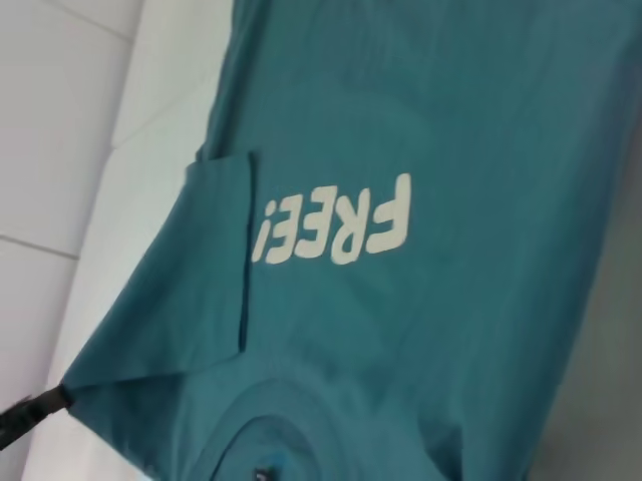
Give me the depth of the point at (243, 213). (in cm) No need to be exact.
That's 48cm.
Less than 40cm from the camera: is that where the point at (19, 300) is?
no
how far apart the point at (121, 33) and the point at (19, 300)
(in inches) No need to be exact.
Looks like 19in.
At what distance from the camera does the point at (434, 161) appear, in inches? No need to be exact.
It's roughly 13in from the lens.
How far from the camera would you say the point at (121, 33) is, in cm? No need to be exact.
Depth: 103cm.
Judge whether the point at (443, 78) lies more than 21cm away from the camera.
yes
